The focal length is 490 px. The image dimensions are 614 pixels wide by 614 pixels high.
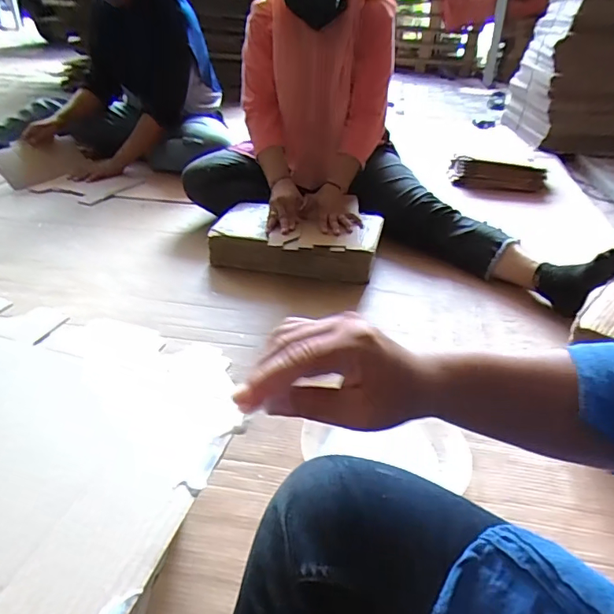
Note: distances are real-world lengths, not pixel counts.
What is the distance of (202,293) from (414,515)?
768 mm

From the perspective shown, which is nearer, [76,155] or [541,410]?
[541,410]

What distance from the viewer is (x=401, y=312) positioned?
3.374 feet

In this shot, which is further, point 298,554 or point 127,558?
point 298,554

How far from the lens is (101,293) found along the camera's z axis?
1.075 metres

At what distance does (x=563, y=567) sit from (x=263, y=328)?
65.2 cm

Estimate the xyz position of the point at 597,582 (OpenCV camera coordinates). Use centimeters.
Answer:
(22.3, 21.2, 37.3)

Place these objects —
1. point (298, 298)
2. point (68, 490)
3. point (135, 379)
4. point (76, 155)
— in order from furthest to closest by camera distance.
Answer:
1. point (76, 155)
2. point (298, 298)
3. point (135, 379)
4. point (68, 490)

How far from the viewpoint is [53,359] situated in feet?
1.387

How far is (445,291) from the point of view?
1108mm

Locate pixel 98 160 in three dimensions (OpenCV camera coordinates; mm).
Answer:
(-805, -565, 1870)

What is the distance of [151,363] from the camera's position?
1.438ft

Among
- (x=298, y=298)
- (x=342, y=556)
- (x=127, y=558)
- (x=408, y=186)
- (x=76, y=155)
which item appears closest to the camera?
(x=127, y=558)

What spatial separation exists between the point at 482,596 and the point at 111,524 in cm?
25.8

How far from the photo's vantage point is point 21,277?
3.782 feet

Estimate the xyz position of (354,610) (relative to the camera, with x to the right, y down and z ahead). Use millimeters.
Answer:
(33, 213, 341)

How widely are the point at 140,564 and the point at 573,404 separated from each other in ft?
0.998

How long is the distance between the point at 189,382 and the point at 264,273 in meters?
0.732

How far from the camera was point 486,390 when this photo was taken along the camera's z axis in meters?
0.341

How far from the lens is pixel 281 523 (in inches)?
14.84

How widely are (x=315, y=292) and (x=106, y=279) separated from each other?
0.488 meters

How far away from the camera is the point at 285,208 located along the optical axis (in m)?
1.123

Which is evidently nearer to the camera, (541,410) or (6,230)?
(541,410)
